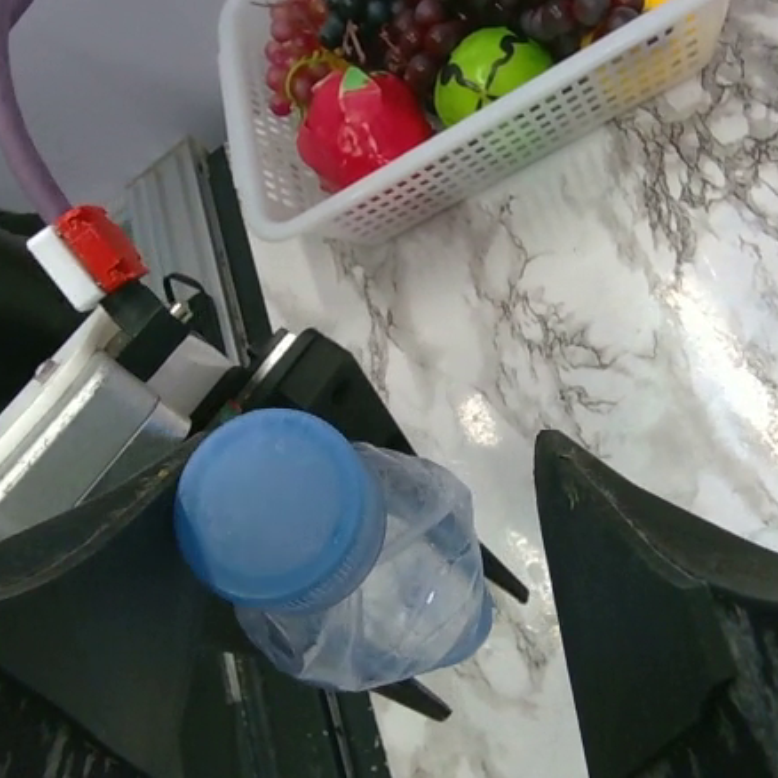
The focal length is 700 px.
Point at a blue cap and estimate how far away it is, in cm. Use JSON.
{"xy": [279, 507], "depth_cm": 10.5}
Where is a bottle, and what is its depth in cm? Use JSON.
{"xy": [338, 546], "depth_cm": 10.3}
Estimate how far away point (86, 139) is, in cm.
68.0
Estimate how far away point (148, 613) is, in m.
0.101
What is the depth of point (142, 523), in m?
0.100
